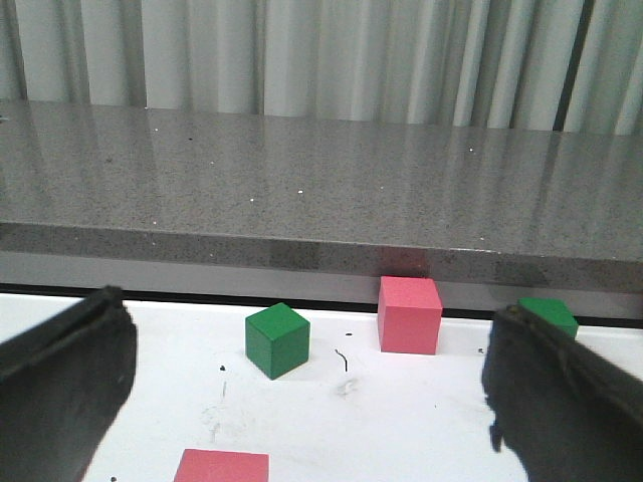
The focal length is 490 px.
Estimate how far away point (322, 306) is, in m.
0.606
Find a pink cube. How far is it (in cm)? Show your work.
Position in the image: (409, 308)
Opposite edges: (408, 353), (411, 279)
Span in the image = √((411 - 408)² + (353 - 279)²) = 74 px
True span ≈ 8.1 cm
Distance = focal length · true span / span in the image = 490 · 8.1 / 74 = 53.6 cm
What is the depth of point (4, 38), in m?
1.112
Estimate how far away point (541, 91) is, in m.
1.113
